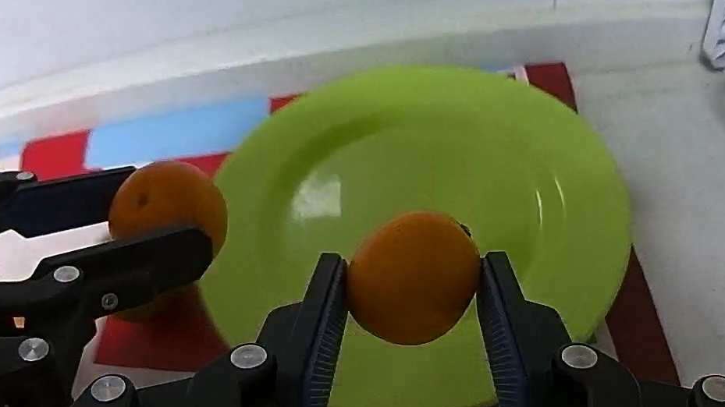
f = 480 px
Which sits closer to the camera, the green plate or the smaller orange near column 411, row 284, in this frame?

The smaller orange

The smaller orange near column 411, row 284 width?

1 inch

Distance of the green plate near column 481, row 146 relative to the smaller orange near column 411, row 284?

7 inches

